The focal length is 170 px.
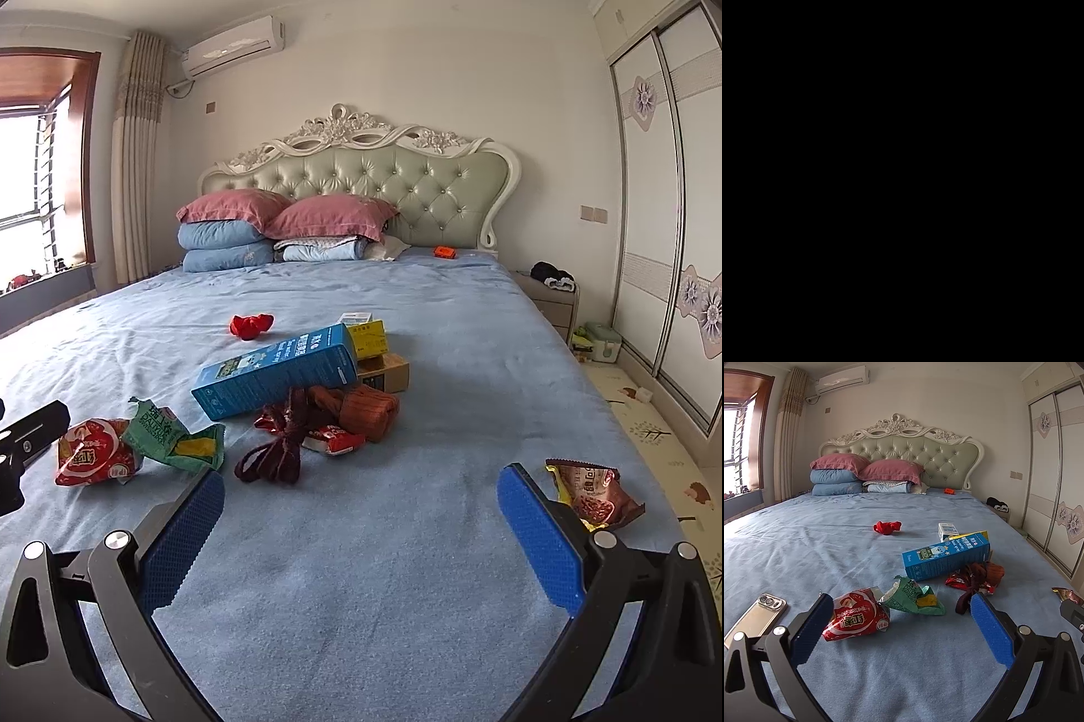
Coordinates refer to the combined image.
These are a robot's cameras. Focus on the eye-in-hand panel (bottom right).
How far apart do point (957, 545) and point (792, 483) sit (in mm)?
2351

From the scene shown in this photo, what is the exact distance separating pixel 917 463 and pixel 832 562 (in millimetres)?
1804

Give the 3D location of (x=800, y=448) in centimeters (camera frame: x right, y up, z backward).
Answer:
(-153.8, 141.1, -192.5)

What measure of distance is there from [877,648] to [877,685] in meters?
0.06

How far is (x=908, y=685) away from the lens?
0.14 metres

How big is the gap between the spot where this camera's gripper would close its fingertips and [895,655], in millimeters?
120

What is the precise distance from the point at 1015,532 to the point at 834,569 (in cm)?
77.0

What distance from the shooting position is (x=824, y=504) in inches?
43.36

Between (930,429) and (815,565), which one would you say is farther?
(930,429)

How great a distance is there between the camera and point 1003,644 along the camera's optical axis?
61 millimetres

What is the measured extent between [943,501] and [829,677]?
1.27 m

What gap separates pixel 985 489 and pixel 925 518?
64.17 inches

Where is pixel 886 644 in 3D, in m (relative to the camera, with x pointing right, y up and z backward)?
(-0.023, -0.138, -0.201)

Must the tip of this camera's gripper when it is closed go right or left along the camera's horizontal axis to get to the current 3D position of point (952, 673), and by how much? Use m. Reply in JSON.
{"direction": "right", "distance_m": 0.062}

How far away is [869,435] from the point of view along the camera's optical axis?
6.046 ft

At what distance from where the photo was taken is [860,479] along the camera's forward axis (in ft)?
5.28

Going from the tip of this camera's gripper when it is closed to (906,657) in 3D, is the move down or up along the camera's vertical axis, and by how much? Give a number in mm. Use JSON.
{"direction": "down", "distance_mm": 108}

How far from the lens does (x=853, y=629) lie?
197 mm

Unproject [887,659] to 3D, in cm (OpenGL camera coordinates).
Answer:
(-2.1, -14.8, -17.8)

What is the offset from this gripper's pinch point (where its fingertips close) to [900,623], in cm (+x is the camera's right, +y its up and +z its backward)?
(-0.4, -8.4, -10.7)

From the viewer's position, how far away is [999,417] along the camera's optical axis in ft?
4.99

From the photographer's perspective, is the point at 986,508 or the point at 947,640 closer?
the point at 947,640

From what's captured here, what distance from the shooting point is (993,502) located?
1.81m

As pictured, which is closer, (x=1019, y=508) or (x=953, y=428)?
(x=953, y=428)

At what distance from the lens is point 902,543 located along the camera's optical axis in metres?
0.52

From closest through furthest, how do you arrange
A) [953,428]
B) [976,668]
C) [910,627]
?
[976,668] → [910,627] → [953,428]

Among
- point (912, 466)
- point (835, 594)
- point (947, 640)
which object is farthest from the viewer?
point (912, 466)
